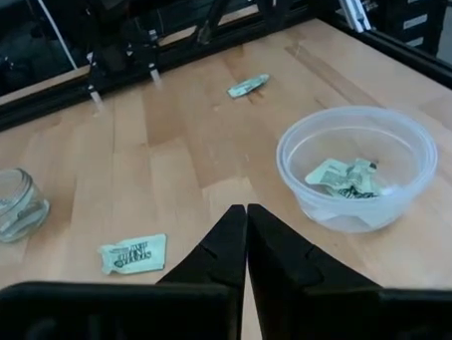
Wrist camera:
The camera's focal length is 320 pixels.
Checking: how far is the round plastic container at x=345, y=134 from the green packet at x=135, y=255? Best guess: 211 millimeters.
Can you estimate how long the green packet at x=135, y=255 is? I make the green packet at x=135, y=255 about 55 millimeters.
